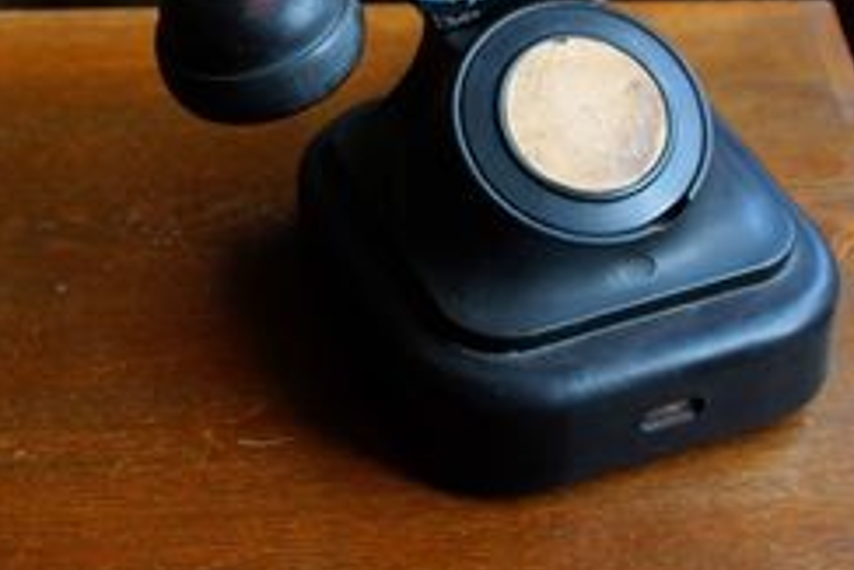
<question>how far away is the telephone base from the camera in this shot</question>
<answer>0.966 m.</answer>
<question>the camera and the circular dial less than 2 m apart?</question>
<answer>Yes.</answer>
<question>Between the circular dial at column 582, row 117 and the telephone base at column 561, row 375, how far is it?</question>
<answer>0.086 m.</answer>
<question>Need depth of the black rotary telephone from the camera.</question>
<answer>0.982 m.</answer>
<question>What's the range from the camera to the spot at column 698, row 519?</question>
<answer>0.998 m.</answer>
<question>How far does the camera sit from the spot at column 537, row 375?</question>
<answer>0.965 m.</answer>
